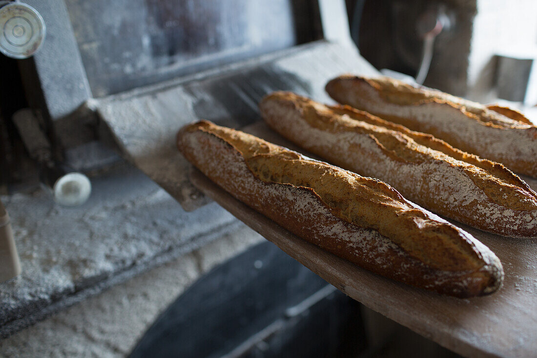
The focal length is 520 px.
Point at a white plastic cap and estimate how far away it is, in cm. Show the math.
Pixel: (72, 190)
Edge pixels: (54, 196), (91, 183)
Span in pixels = sqrt((91 - 54)**2 + (196 - 183)**2) = 39 px
Real span ~ 5.6 cm
Distance = focal length * real span / span in pixels = 520 * 5.6 / 39 = 74.7 cm
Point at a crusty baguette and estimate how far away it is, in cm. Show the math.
Pixel: (343, 213)
Edge pixels: (180, 135), (499, 285)
Span in pixels = sqrt((499 - 180)**2 + (285 - 135)**2) = 353 px
Real span ~ 39.8 cm
Distance = focal length * real span / span in pixels = 520 * 39.8 / 353 = 58.6 cm
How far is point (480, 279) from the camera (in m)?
0.509
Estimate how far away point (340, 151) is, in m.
0.732
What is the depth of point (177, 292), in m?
0.931
